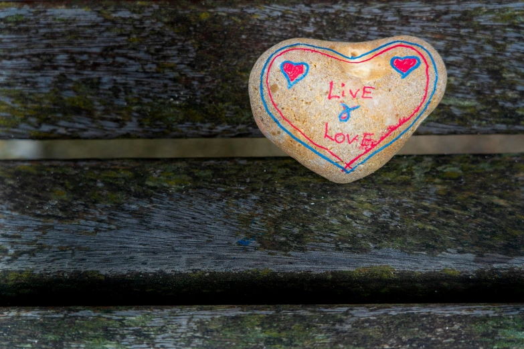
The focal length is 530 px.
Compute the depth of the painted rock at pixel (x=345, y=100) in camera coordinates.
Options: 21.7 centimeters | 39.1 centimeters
21.7 centimeters
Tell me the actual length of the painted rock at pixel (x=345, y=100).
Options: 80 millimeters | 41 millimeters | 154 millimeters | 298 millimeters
80 millimeters
